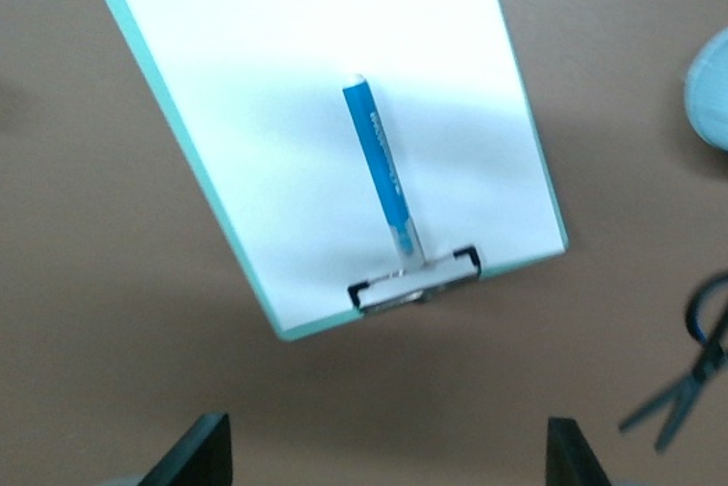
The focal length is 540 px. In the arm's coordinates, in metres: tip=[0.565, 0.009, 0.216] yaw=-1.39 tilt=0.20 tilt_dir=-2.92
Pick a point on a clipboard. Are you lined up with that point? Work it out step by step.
Clipboard: at (248, 3)
Going straight down, the gripper lands at: (407, 225)
Gap right in the picture ≈ -0.092 m
Gap up in the picture ≈ 0.140 m
Picture right, in the arm's axes = (cos(yaw), sin(yaw)) = (cos(-1.39), sin(-1.39)) = (0.180, -0.984)
Picture up, in the arm's axes = (-sin(yaw), cos(yaw)) = (0.984, 0.180)
Move = gap right × picture right + gap up × picture up = -0.092 × (0.180, -0.984) + 0.140 × (0.984, 0.180) = (0.121, 0.116) m
Goal = tip + move = (0.565, 0.009) + (0.121, 0.116) = (0.686, 0.125) m
Distance to move = √(0.121² + 0.116²) = 0.168 m
Lined up (within 0.02 m)? 0.168 ≥ 0.02, so no
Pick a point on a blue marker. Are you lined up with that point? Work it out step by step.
Blue marker: at (359, 99)
Going straight down, the gripper lands at: (407, 225)
Gap right in the picture ≈ -0.027 m
Gap up in the picture ≈ 0.083 m
Picture right, in the arm's axes = (cos(yaw), sin(yaw)) = (cos(-1.39), sin(-1.39)) = (0.180, -0.984)
Picture up, in the arm's axes = (-sin(yaw), cos(yaw)) = (0.984, 0.180)
Move = gap right × picture right + gap up × picture up = -0.027 × (0.180, -0.984) + 0.083 × (0.984, 0.180) = (0.077, 0.042) m
Goal = tip + move = (0.565, 0.009) + (0.077, 0.042) = (0.642, 0.051) m
Distance to move = √(0.077² + 0.042²) = 0.088 m
Lined up (within 0.02 m)? 0.088 ≥ 0.02, so no
